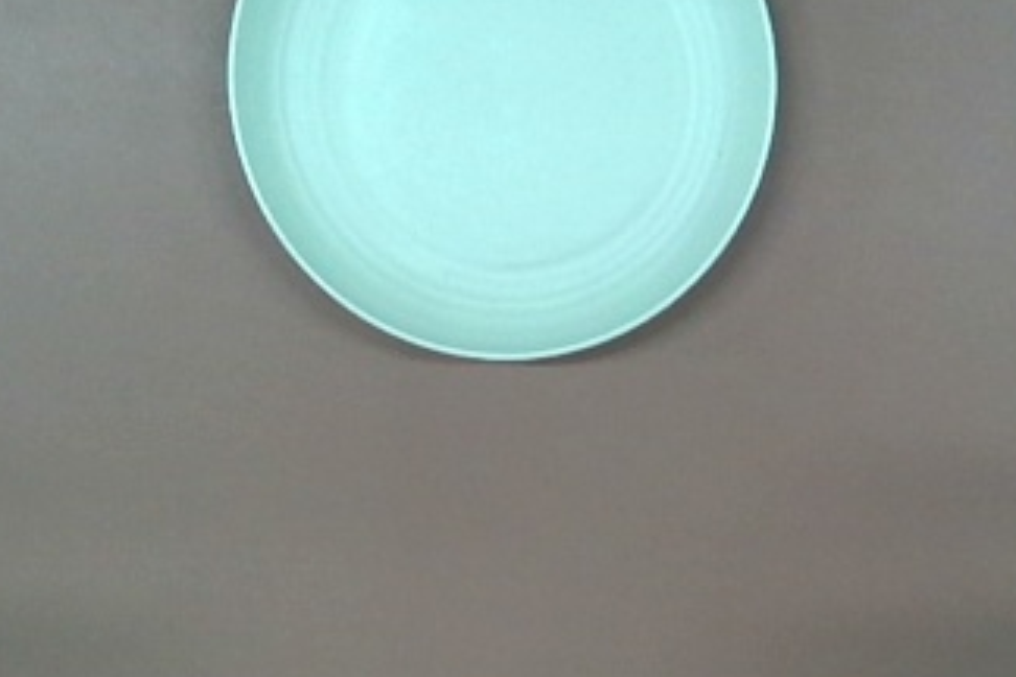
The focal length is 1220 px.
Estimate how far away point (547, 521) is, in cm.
55.8
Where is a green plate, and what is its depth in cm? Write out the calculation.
Pixel: (509, 76)
Edges: (237, 11), (769, 144)
Size in the image = √((769 - 237)² + (144 - 11)²) = 548 px
True size ≈ 22.5 cm
Depth = focal length × true size / size in the image = 1220 × 22.5 / 548 = 50.1 cm
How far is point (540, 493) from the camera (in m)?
0.556
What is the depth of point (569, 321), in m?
0.527
